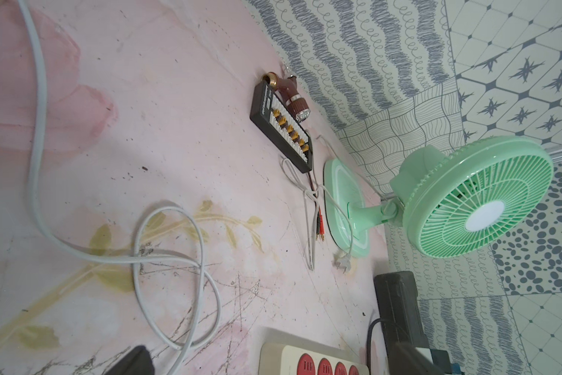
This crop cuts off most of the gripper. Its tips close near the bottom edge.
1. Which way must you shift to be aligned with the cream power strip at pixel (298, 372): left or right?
right
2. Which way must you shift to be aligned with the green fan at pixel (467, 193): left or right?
right
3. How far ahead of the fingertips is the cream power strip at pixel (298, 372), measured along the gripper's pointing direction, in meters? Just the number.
0.109
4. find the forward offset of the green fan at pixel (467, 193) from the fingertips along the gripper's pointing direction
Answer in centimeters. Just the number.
28.5
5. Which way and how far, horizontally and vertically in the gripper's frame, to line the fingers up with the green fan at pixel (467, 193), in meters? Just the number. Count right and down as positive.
0.290, 0.052
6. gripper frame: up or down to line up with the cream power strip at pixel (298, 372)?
down
